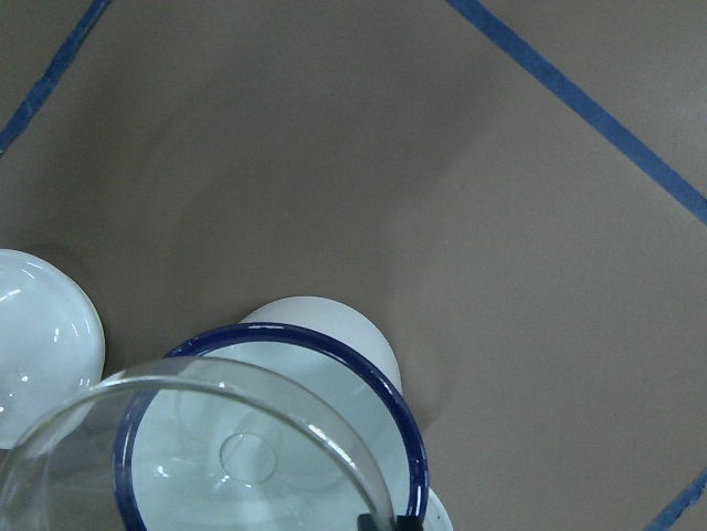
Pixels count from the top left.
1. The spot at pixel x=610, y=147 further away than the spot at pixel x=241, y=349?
yep
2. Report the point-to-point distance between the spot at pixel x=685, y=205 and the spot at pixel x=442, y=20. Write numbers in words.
one hundred forty-eight millimetres
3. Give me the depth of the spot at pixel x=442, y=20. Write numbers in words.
two hundred forty-eight millimetres
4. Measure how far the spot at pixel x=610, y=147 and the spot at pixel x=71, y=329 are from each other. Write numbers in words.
two hundred eighty-six millimetres
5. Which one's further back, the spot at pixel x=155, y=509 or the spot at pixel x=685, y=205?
the spot at pixel x=685, y=205
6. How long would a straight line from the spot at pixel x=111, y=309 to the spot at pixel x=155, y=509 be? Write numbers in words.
one hundred twenty-two millimetres
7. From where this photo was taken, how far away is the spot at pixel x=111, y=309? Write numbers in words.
two hundred seventy-five millimetres
